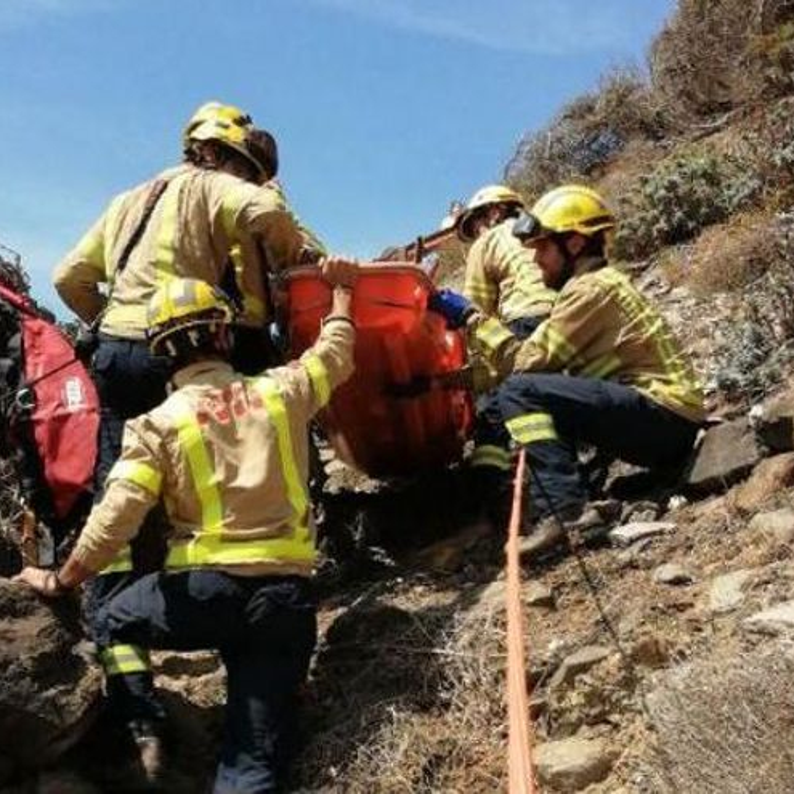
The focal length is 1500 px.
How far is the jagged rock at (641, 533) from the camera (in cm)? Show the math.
Opposite edges: (610, 541), (673, 522)
Physical size: about 24.6 cm
Size in the image = sqrt((673 - 610)^2 + (541 - 522)^2) = 66 px
Distance from the camera = focal length * physical size / size in the image = 1500 * 24.6 / 66 = 559.1 cm
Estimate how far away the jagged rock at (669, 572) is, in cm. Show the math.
Opposite edges: (650, 574), (692, 574)
Physical size: about 14.4 cm
Size in the image = 692 - 650 = 42 px
Distance from the camera = focal length * physical size / size in the image = 1500 * 14.4 / 42 = 514.3 cm
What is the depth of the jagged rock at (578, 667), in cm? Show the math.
Opposite edges: (548, 688), (610, 647)
Physical size: about 23.0 cm
Size in the image = sqrt((610 - 548)^2 + (688 - 647)^2) = 74 px
Distance from the camera = focal length * physical size / size in the image = 1500 * 23.0 / 74 = 466.2 cm
